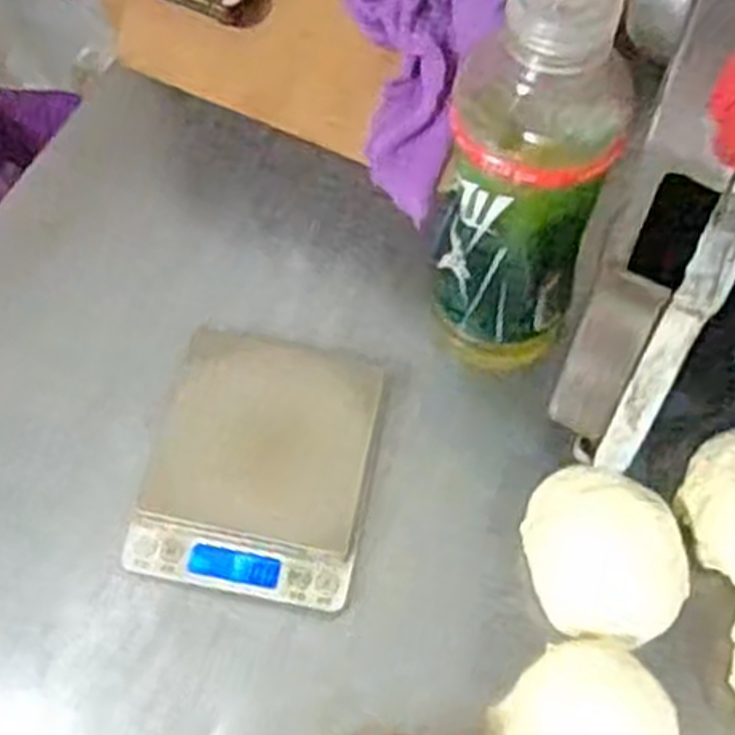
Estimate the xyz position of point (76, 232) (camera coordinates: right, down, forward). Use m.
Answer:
(-0.159, -0.073, 0.610)

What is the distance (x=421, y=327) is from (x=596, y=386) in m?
0.117

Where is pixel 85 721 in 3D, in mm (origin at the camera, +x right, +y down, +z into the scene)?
(-123, 155, 500)

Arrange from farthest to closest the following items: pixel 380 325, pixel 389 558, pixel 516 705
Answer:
pixel 380 325 > pixel 389 558 > pixel 516 705

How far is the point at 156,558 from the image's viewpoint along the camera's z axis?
520 mm

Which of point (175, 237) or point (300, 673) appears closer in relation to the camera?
point (300, 673)

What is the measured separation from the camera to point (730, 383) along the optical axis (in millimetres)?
570

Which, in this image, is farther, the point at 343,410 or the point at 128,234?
the point at 128,234

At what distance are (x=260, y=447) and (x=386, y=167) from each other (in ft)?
0.493

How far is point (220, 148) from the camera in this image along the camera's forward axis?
627 millimetres

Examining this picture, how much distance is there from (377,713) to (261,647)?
5.8 cm

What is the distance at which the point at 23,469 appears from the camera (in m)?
0.551

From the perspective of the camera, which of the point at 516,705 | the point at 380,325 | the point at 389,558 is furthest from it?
the point at 380,325

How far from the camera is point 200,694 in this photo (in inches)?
19.79

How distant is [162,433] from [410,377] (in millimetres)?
129

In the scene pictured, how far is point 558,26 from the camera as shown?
409 mm

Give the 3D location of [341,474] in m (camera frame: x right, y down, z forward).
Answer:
(-0.012, 0.050, 0.533)

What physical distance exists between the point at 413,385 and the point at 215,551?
0.433ft

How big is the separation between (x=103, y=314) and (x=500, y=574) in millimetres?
241

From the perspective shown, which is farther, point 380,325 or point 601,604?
point 380,325

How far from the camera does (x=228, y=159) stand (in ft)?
2.053

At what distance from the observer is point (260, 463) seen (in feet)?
1.756

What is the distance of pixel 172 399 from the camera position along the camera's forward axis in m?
0.550
